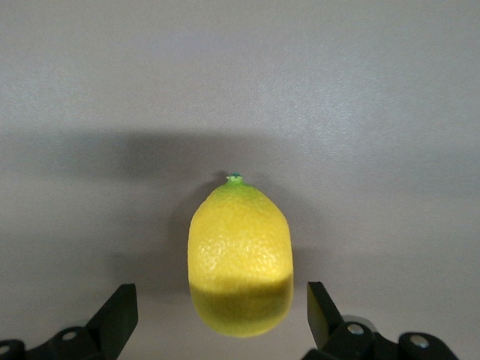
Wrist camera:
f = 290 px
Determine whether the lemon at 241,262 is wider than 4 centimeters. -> Yes.
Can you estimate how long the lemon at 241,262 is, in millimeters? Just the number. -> 86
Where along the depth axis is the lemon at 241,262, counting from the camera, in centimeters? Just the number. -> 13.5
